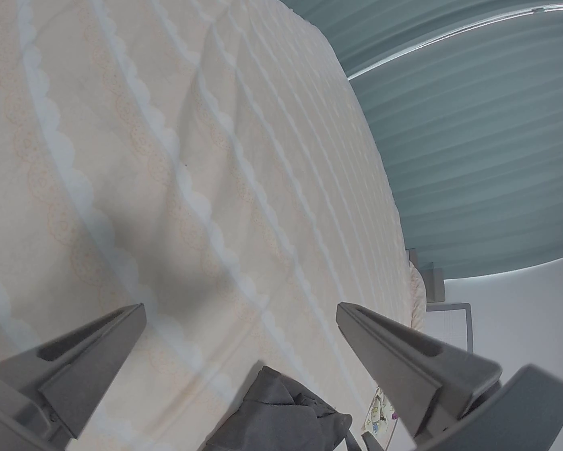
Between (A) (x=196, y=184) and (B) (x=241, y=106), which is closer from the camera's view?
(A) (x=196, y=184)

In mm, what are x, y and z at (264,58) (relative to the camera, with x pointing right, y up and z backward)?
(-16, 271, -279)

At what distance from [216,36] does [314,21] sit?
1.31 m

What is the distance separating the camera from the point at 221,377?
0.15 m

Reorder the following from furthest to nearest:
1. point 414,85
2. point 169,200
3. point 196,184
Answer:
point 414,85, point 196,184, point 169,200

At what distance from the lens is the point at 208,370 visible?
0.14 metres

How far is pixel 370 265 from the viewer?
1.728ft

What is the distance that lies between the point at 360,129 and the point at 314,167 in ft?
1.90

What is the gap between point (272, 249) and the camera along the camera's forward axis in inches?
8.70

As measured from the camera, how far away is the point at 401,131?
118.9 cm

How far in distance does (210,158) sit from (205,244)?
0.245ft

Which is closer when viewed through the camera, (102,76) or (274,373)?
(102,76)

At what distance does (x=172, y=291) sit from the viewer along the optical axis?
0.13 m

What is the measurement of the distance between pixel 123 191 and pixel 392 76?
4.818 feet

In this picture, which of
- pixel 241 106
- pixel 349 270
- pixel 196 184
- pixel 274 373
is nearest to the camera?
pixel 196 184

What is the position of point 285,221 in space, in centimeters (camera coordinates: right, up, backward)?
(0.5, 0.5, -24.7)

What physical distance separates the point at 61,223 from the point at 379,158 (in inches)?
45.47

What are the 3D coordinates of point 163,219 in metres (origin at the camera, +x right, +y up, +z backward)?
(-0.080, 0.004, -0.129)

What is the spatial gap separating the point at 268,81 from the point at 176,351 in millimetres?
344

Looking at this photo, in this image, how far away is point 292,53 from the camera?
388mm

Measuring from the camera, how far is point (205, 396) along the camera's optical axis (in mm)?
133

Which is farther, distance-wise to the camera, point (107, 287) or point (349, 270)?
point (349, 270)

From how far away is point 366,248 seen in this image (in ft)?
1.68
